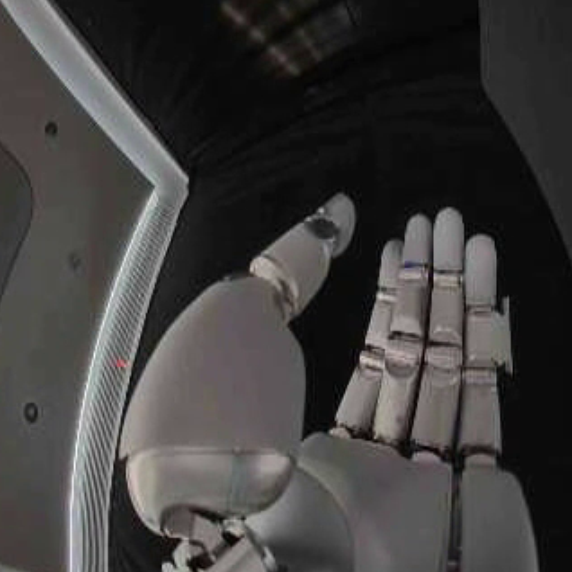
(1) Please report the distance between the lens and point column 141, row 326. I need it in feet.
Solution: 4.6 feet
(2) How far from the camera would you say point column 196, row 162 is, in feet?
Solution: 5.4 feet
(3) Measured from the camera, is point column 162, row 198 farther than point column 116, row 330?
Solution: yes
(4) camera to point column 116, row 189 distance pls
I need it in feet.
Solution: 4.3 feet
(5) Which one is closer to the lens, point column 144, row 151 or point column 105, row 340, in this image?
Solution: point column 105, row 340
(6) Checking: how far is point column 162, row 198 from point column 196, row 162, in feet?
Solution: 1.0 feet
(7) Estimate the real-world distance between point column 116, row 330 and point column 144, row 151. I need it in feet.
Solution: 3.0 feet
